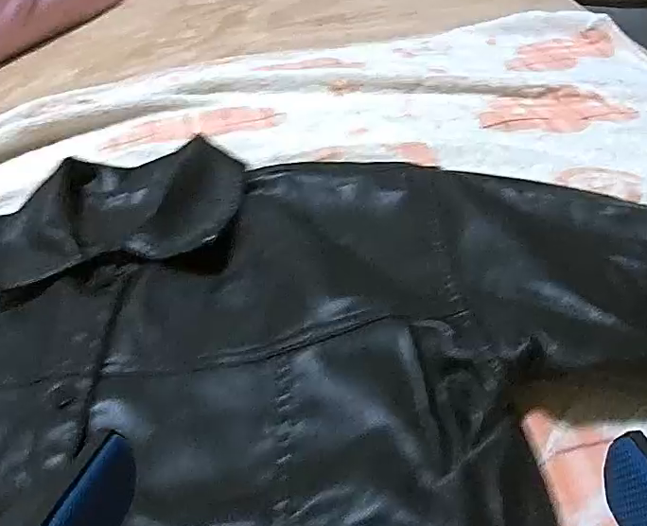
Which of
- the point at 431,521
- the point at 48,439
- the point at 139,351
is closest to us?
the point at 431,521

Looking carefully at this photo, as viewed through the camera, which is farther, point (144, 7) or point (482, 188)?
point (144, 7)

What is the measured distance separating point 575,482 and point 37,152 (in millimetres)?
574

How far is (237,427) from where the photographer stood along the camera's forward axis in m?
0.255

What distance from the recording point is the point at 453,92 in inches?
20.87

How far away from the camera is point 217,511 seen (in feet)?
0.730

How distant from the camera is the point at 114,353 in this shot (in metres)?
0.302

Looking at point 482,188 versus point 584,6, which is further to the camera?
point 584,6

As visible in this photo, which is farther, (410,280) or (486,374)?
(410,280)

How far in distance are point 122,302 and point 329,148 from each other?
0.712 feet

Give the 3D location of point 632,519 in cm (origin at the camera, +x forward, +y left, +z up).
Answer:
(9.8, -6.2, -5.2)

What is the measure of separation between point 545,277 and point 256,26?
0.691 m

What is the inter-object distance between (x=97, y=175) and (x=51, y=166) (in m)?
0.103

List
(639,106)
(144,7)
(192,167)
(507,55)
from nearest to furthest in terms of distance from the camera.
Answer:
(192,167) < (639,106) < (507,55) < (144,7)

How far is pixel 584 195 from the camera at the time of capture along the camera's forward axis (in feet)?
1.047

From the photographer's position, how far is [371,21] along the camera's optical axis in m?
0.760

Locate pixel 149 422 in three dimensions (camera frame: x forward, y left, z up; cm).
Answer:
(26.4, 8.4, -7.6)

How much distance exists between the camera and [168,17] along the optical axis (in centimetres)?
95.8

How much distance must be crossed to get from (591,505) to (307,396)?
134 mm

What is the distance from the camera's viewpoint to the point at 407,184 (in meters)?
0.356

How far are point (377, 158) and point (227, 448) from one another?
26.6 centimetres

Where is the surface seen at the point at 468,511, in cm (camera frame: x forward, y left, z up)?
(19.5, -5.2, -9.1)

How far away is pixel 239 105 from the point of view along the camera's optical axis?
1.849 feet
